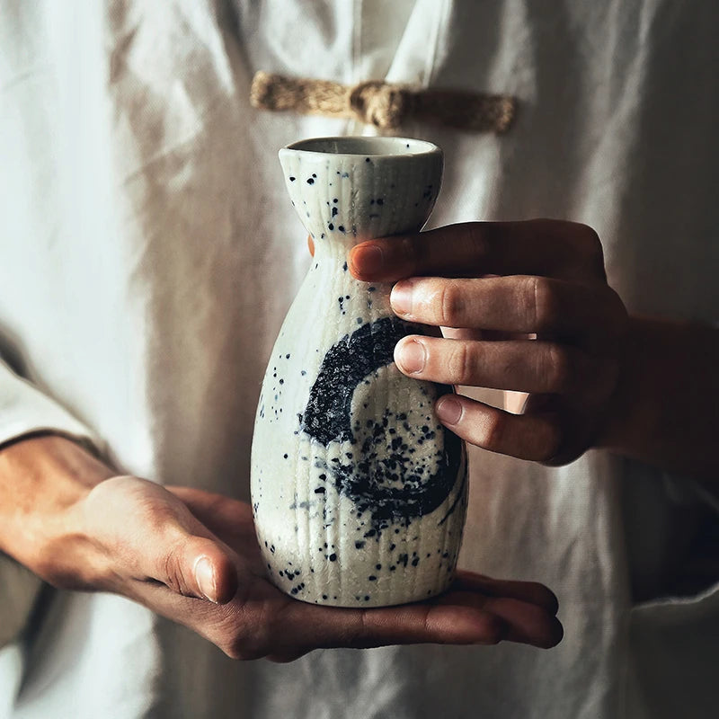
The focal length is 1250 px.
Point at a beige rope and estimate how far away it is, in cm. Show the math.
Location: (383, 102)
Endpoints: (250, 90), (512, 115)
Apparent size = √((512 − 250)² + (115 − 90)²) = 263 px
True size ≈ 10.3 cm
Depth = focal length × true size ÷ apparent size = 1250 × 10.3 ÷ 263 = 49.0 cm
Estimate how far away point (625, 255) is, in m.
0.52
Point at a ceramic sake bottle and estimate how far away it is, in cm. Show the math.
Location: (356, 400)
Endpoints: (352, 137), (356, 605)
Apparent size = √((356 − 352)² + (605 − 137)²) = 468 px
True size ≈ 14.9 cm
Depth = focal length × true size ÷ apparent size = 1250 × 14.9 ÷ 468 = 39.8 cm
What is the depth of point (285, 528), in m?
0.40
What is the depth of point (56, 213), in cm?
52.6
